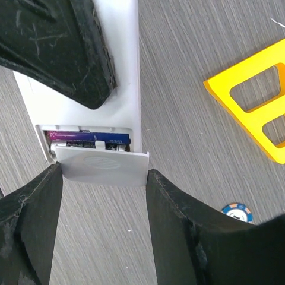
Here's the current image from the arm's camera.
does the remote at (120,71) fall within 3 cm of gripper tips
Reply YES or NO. NO
